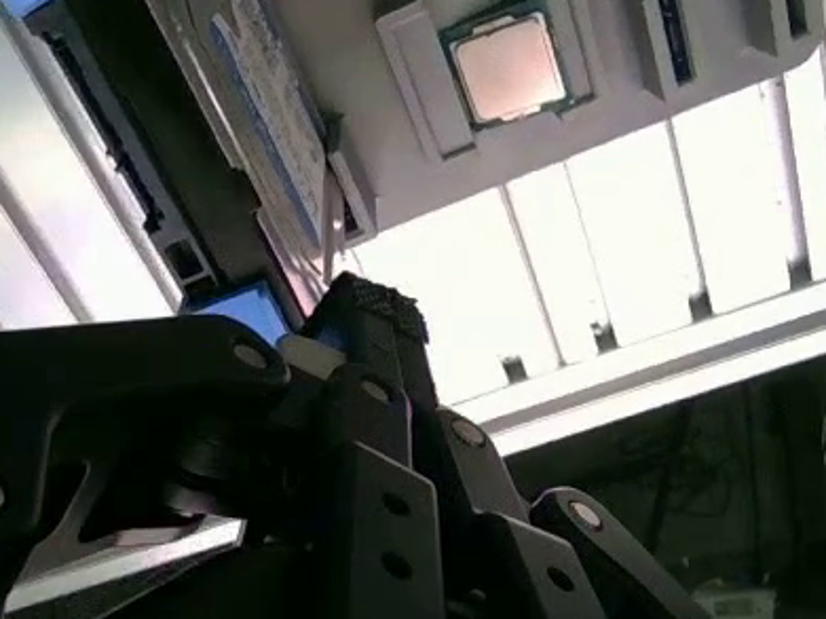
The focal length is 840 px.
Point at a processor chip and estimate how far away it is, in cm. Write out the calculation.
Position in the image: (512, 81)
Edges: (492, 20), (523, 114)
Apparent span = sqrt((523 - 492)**2 + (114 - 20)**2) = 99 px
Real span ~ 3.3 cm
Depth = focal length * real span / apparent span = 840 * 3.3 / 99 = 28.0 cm
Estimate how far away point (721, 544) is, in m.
1.468
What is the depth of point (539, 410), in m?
0.377
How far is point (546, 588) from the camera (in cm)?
9.1
